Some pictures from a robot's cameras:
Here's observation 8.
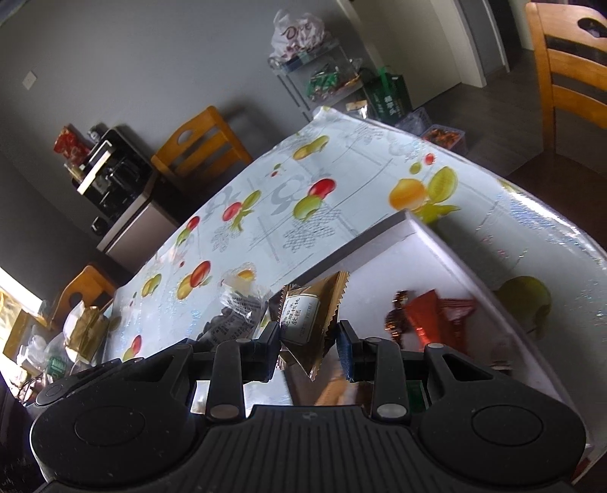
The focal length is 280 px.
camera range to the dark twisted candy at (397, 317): 25.1 centimeters
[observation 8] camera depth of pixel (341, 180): 45.2 centimeters
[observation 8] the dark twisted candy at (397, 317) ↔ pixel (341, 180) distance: 27.5 centimeters
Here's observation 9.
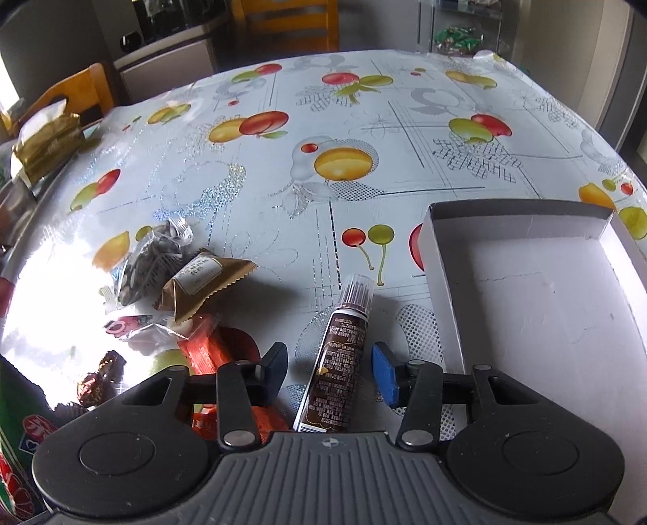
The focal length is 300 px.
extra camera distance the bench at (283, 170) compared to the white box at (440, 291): 11.2 centimeters
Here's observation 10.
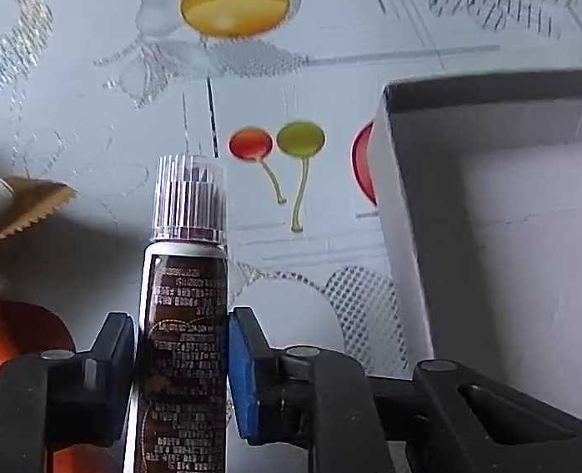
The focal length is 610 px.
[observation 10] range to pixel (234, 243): 22.5 centimeters
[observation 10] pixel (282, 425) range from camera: 9.7 centimeters
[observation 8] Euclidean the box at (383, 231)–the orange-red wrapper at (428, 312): 12.1 centimeters
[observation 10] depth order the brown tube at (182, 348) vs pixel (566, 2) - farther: pixel (566, 2)
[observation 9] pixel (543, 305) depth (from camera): 17.1 centimeters
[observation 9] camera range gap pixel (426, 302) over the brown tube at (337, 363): 3.4 centimeters
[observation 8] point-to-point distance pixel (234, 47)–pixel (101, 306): 131.9 centimeters
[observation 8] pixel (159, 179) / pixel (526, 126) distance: 216.2 centimeters
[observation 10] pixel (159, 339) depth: 12.5 centimeters
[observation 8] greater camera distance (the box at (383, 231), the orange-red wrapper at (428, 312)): the box
